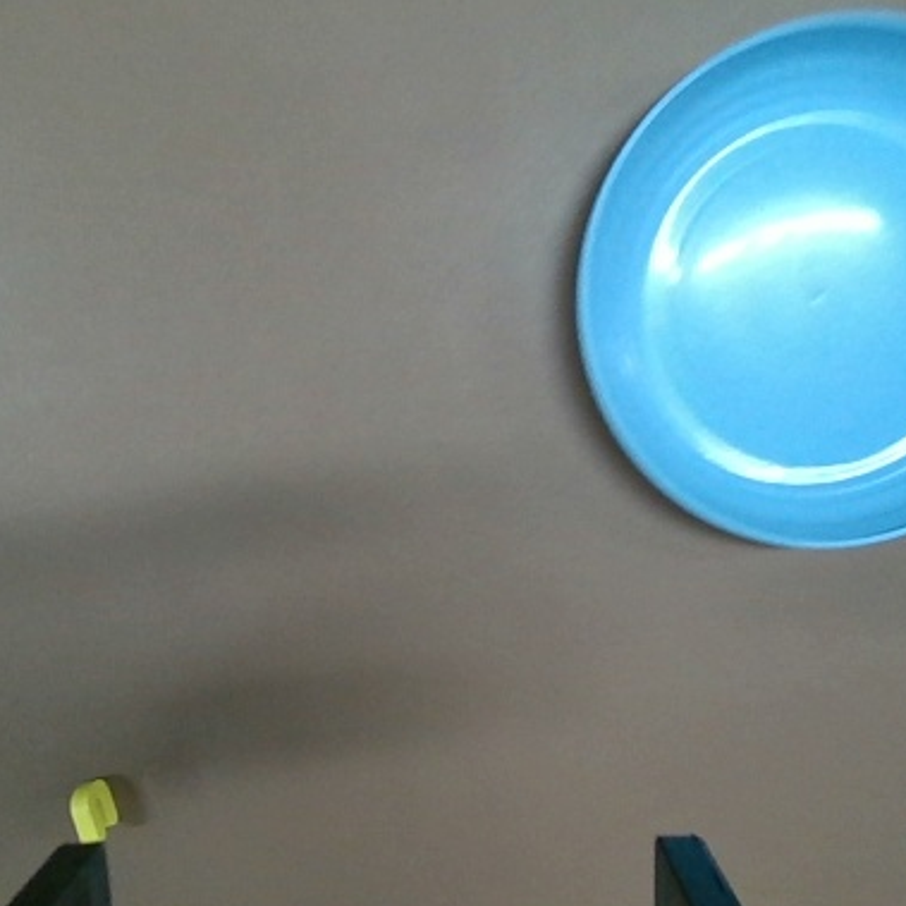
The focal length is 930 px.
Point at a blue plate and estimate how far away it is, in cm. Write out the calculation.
Pixel: (847, 266)
Edge pixels: (843, 15), (843, 546)
Apparent size = 546 - 15 = 531 px
Physical size: about 19.8 cm
Depth = focal length * physical size / apparent size = 930 * 19.8 / 531 = 34.7 cm
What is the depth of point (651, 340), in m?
0.370
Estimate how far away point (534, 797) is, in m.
0.413
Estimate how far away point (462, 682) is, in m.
0.405
